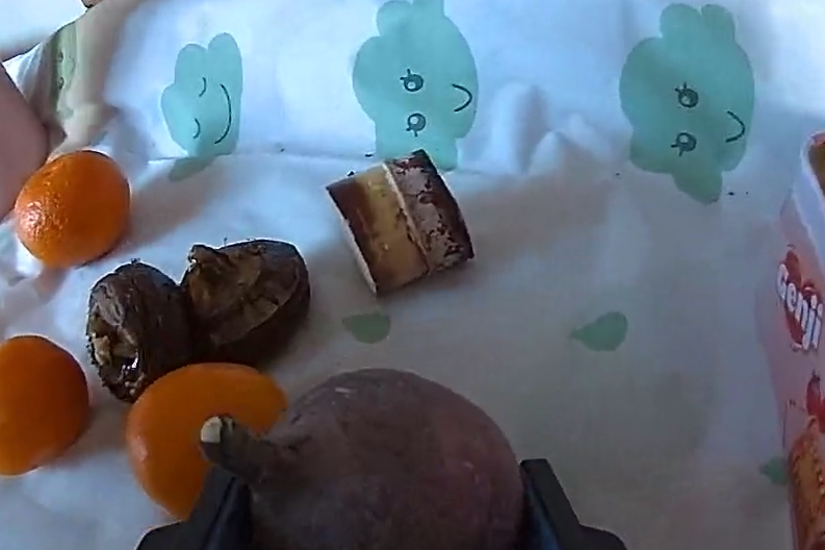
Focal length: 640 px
> To drag a selection box from the center of the purple fruit at pixel [392, 509] to the center of the layered cake cylinder at pixel [401, 222] in top-origin pixel coordinates, would the y displacement be positive or negative?
negative
> Towing the layered cake cylinder at pixel [401, 222] and the purple fruit at pixel [392, 509] away from the lens together, is the layered cake cylinder at pixel [401, 222] the trailing one?
no
